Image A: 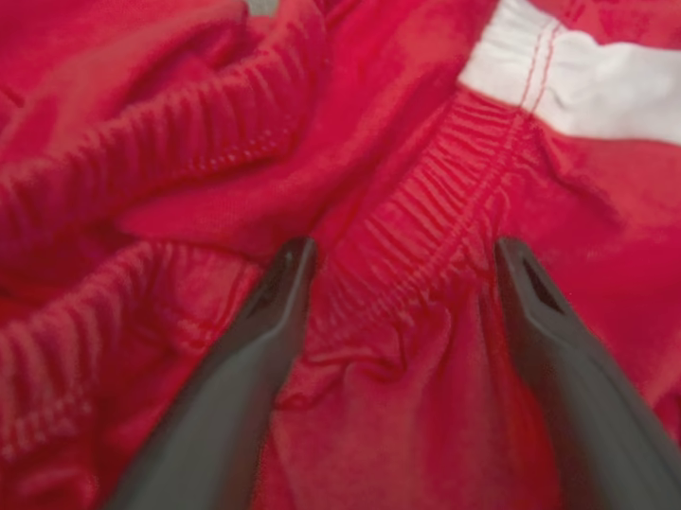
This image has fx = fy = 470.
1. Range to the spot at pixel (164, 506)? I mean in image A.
60 mm.
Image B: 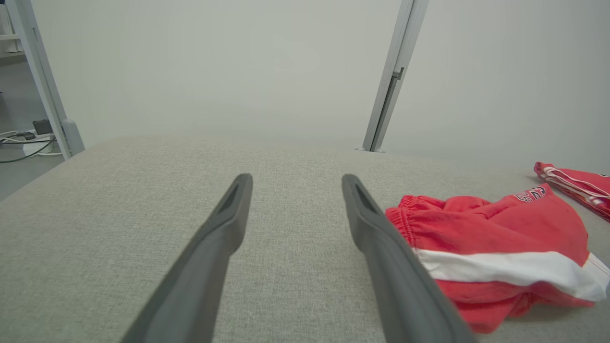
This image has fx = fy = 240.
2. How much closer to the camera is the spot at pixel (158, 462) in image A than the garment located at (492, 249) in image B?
116 mm.
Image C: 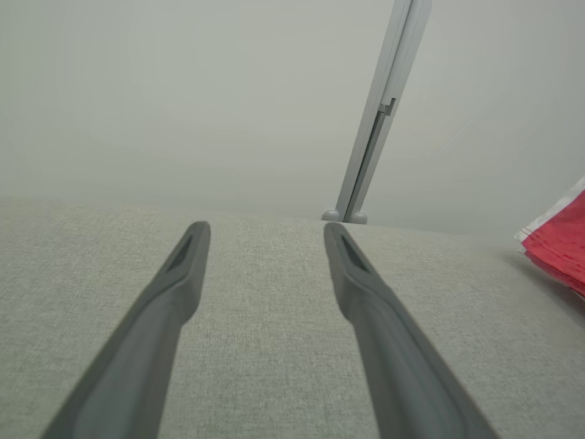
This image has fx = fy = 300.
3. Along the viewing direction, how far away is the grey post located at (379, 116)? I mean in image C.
633 mm.
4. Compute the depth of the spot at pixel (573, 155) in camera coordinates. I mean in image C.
705 mm.
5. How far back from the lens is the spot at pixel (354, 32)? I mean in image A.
117 mm.
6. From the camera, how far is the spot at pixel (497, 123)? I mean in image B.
747 mm.
